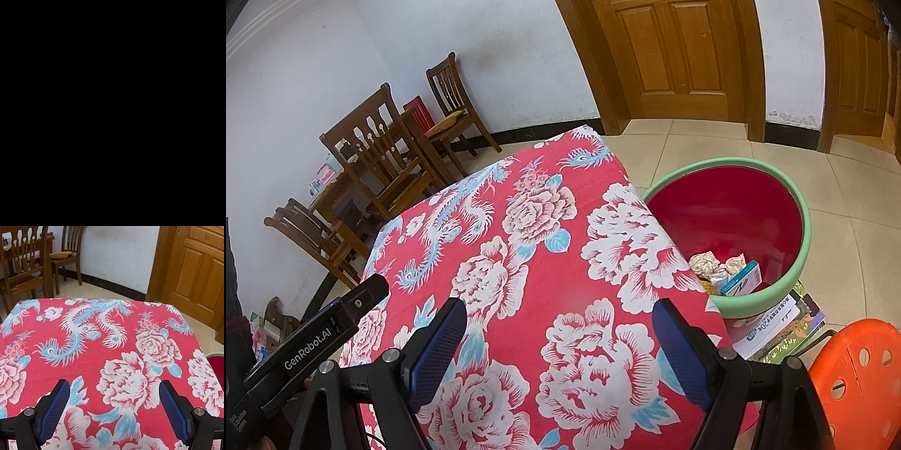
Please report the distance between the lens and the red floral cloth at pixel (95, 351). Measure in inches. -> The range from the camera to the red floral cloth at pixel (95, 351) is 12.7 inches.
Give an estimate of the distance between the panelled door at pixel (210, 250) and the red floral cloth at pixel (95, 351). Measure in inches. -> The Euclidean distance from the panelled door at pixel (210, 250) to the red floral cloth at pixel (95, 351) measures 60.8 inches.
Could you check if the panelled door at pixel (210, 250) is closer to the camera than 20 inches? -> no
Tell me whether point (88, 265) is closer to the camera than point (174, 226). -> no
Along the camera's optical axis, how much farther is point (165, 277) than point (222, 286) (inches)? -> The depth offset of point (165, 277) relative to point (222, 286) is 14.2 inches.
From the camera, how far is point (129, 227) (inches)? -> The camera is separated from point (129, 227) by 49.0 inches.
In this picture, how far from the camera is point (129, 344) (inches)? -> Relative to the camera, point (129, 344) sits at a depth of 13.8 inches.
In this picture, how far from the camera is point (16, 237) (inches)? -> Judging by eye, point (16, 237) is 26.4 inches from the camera.
